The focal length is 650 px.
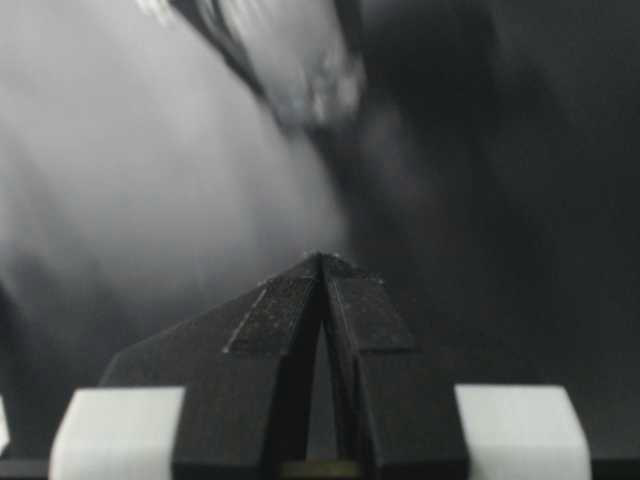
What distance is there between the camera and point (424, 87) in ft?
1.38

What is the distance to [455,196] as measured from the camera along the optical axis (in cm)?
39.2

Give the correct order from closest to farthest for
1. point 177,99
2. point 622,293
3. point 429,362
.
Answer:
point 429,362 → point 622,293 → point 177,99

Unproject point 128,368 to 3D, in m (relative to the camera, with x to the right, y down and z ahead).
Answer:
(-0.024, 0.015, 0.085)

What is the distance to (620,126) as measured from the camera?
0.37m

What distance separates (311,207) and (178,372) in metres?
0.34

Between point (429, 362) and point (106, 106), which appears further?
point (106, 106)

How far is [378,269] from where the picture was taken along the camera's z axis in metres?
0.39

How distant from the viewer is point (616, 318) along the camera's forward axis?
345 millimetres

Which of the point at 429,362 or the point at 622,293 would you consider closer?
the point at 429,362

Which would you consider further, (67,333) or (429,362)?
(67,333)

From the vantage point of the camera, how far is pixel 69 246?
469 millimetres

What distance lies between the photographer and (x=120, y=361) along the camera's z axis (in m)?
0.09

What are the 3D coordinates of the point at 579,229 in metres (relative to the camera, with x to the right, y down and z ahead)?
(0.148, -0.011, 0.364)

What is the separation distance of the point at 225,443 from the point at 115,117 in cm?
45.3

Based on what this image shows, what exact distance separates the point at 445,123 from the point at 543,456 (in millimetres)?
351

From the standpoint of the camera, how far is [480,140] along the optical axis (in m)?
0.40

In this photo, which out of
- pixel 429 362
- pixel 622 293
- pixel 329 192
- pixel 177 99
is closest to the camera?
pixel 429 362

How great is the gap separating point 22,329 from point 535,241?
352 mm

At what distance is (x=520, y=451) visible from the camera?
7.7cm

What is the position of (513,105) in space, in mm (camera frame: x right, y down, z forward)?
(121, -88, 398)

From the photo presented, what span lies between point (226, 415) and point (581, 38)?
39.3cm

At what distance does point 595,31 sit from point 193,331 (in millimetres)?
383
